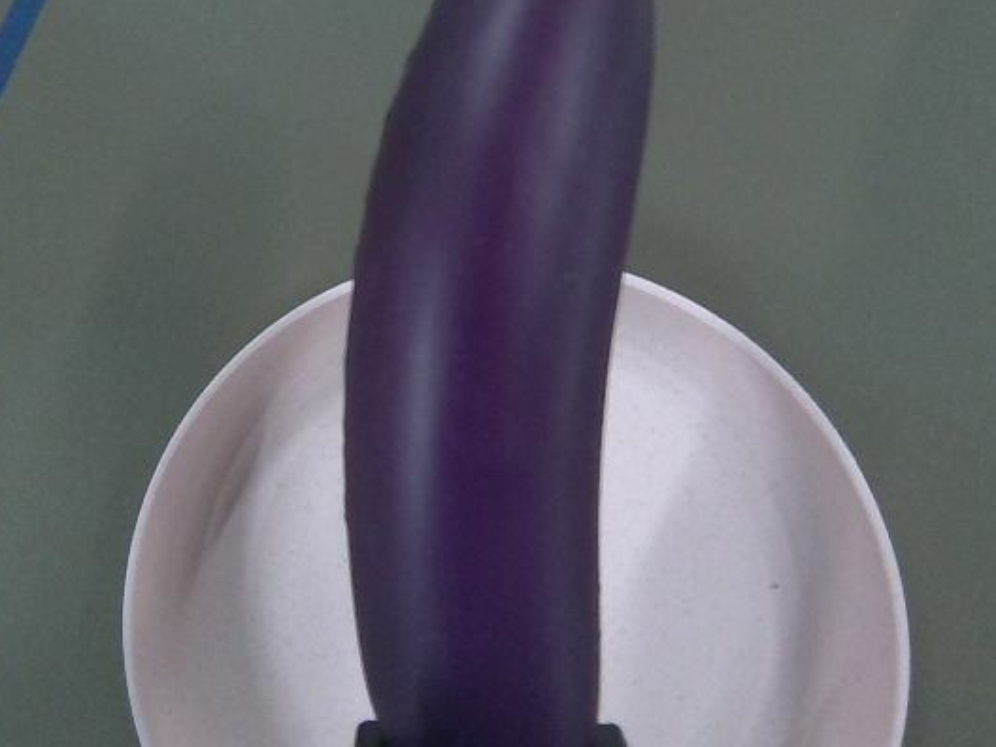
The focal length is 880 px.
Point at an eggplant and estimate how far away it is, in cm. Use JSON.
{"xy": [493, 242], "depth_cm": 11.7}
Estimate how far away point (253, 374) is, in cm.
23.8
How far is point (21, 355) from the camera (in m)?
0.28
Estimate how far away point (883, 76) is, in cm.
23.9
